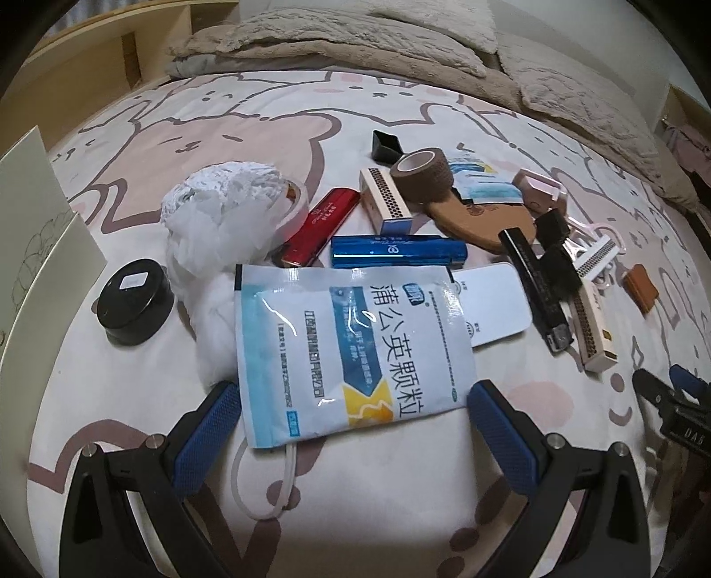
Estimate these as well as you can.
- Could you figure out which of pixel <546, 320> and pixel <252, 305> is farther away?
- Pixel <546, 320> is further.
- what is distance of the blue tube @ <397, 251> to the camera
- Depth: 14.8 centimeters.
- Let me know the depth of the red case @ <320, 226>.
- I'd estimate 16.0 centimeters.
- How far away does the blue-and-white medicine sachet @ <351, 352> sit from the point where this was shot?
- Maybe 10.2 centimeters.
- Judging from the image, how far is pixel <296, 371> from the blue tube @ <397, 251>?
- Close to 8.8 centimeters.
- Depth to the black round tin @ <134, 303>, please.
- Approximately 10.9 centimeters.
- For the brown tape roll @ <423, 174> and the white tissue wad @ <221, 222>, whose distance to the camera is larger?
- The brown tape roll, I'd say.
